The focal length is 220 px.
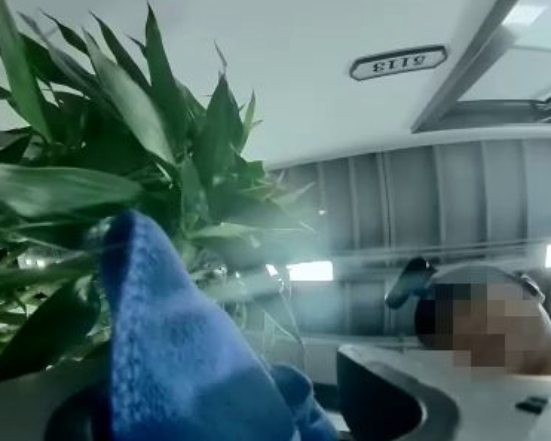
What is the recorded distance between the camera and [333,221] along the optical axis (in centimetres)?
214.1

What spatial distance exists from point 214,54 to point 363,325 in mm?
2478

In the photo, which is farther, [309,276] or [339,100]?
[309,276]

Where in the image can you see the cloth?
(186, 379)

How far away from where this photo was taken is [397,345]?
174.3cm

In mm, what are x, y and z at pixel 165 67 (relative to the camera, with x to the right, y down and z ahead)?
(-128, -186, 226)

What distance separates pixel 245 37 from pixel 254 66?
102mm

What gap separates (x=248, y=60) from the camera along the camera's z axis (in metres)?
0.43

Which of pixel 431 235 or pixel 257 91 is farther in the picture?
pixel 431 235

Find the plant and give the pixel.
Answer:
[86, 143]

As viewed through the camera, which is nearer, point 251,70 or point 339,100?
point 251,70

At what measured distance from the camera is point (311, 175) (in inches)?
85.14

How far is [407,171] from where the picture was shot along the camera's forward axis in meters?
1.83

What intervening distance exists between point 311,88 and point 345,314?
217.0 cm

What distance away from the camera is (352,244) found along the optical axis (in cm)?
209.4

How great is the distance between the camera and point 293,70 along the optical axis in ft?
1.66

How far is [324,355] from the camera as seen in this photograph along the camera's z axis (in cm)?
198.0

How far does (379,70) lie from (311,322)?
7.792 feet

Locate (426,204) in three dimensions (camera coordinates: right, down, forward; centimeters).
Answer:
(134.0, -16.0, 179.9)
